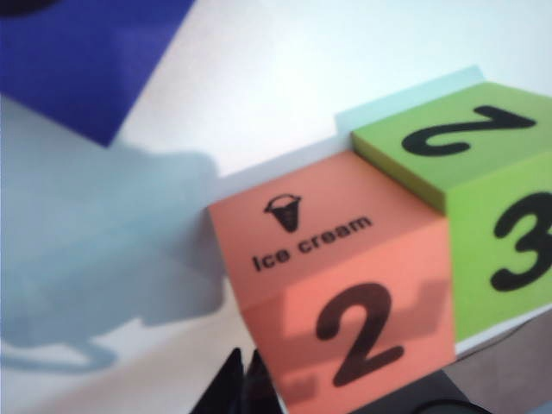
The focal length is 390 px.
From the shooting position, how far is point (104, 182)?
11.4cm

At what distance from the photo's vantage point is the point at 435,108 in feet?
0.41

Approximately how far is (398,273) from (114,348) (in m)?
0.11

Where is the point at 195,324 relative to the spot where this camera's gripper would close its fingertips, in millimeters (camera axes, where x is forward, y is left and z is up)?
(52, 24, -6)

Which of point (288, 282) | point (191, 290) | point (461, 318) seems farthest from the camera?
point (191, 290)

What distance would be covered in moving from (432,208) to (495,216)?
0.01m

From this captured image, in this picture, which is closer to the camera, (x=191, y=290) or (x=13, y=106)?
(x=13, y=106)

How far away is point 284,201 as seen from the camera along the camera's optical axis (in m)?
0.11

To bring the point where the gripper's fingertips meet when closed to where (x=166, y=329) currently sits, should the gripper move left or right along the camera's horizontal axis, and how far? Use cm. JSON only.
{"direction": "left", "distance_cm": 3.3}

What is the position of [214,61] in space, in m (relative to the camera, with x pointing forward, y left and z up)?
(0.107, 0.019, 0.040)

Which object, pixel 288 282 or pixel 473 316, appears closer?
pixel 288 282

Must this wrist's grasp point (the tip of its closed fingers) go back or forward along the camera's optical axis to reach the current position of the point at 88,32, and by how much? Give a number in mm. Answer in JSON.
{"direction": "back", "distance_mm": 41}

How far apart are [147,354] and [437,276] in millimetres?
109

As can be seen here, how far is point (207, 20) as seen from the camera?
10.2 centimetres

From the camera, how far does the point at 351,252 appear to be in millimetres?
86

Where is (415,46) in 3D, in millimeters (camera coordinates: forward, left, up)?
(120, -40, 49)

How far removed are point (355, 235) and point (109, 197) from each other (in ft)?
0.24

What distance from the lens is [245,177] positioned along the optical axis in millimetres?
125

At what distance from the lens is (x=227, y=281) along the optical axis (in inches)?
5.58

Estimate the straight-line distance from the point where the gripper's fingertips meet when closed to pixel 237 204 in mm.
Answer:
46

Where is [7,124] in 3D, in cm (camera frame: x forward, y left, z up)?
(10.0, 7.0, 2.1)

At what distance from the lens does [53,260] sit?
4.73 inches

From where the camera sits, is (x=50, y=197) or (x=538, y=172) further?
(x=50, y=197)

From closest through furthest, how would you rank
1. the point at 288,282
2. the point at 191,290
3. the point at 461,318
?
the point at 288,282
the point at 461,318
the point at 191,290

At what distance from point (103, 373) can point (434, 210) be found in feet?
0.43

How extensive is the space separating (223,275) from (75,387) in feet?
0.23

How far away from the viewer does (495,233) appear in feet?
0.31
